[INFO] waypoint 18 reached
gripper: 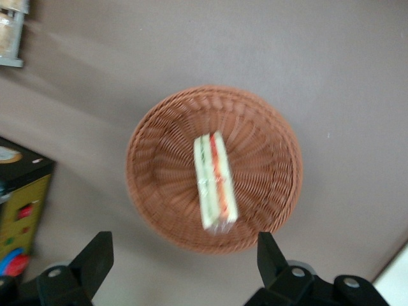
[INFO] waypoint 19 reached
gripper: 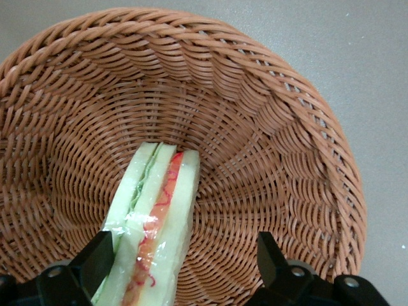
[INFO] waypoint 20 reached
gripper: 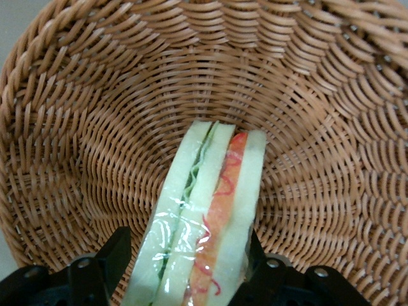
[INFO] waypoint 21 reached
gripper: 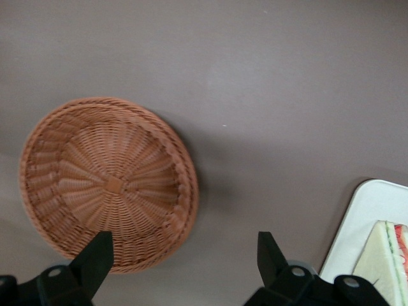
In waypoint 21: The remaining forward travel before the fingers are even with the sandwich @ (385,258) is 19.9 centimeters.
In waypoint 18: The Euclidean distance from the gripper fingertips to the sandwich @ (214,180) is 21.6 centimeters.
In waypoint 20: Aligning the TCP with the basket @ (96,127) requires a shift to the left.
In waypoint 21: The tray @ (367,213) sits 39.2 centimeters from the gripper's fingertips.
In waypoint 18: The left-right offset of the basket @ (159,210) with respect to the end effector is 7.3 centimeters left.
